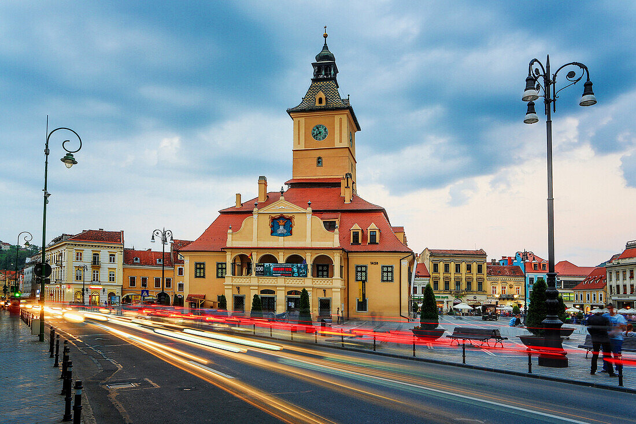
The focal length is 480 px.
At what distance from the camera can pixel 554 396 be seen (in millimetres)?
12156

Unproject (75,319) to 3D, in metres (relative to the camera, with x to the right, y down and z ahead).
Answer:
(-22.79, 10.05, 45.47)

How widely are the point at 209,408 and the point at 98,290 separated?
74.2 m

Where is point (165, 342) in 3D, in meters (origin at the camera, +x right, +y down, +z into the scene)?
(-7.86, 6.69, 24.88)

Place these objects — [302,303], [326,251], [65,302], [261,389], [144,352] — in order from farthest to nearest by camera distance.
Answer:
1. [65,302]
2. [326,251]
3. [302,303]
4. [144,352]
5. [261,389]

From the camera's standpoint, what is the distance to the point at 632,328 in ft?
100

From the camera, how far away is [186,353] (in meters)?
20.0

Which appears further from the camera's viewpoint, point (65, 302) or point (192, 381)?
point (65, 302)

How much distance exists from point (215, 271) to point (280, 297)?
9.30 m

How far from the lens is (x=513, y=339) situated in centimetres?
2811

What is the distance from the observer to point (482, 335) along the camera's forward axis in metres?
23.3

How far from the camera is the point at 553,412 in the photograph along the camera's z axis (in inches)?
409

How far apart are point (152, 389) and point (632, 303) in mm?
75456

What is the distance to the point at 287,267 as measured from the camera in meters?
45.5

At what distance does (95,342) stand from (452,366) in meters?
17.6

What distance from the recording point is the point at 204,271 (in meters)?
51.5

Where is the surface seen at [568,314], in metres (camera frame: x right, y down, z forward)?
(27.18, 11.10, 52.47)

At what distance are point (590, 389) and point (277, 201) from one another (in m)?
36.3

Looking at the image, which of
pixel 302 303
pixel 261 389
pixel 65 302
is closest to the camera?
pixel 261 389

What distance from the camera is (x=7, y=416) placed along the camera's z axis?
382 inches

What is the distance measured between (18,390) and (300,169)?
4946cm

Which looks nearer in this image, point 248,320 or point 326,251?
point 248,320
